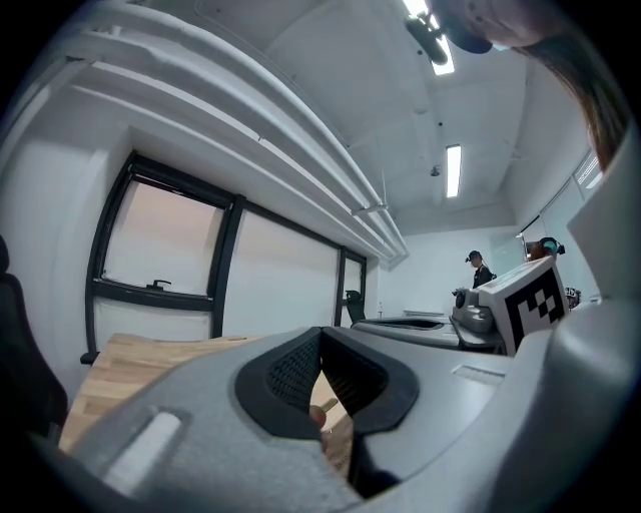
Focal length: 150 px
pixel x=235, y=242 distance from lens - 1188 millimetres.
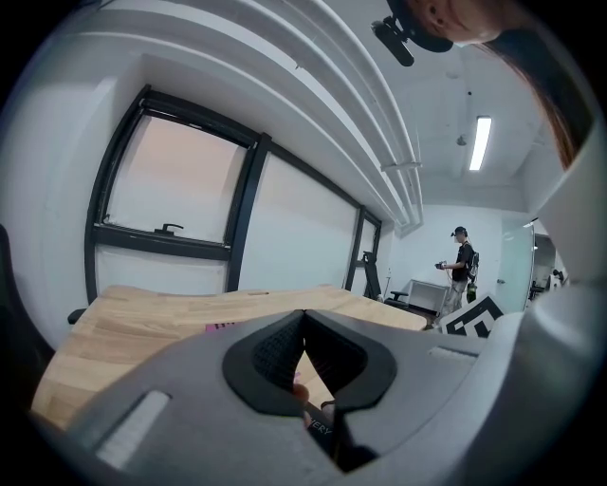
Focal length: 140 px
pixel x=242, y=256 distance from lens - 919 millimetres.
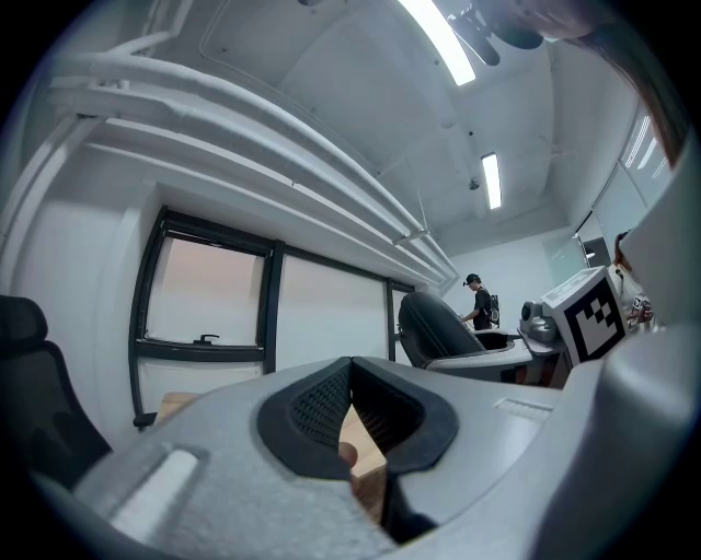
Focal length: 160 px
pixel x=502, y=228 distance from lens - 2887 millimetres.
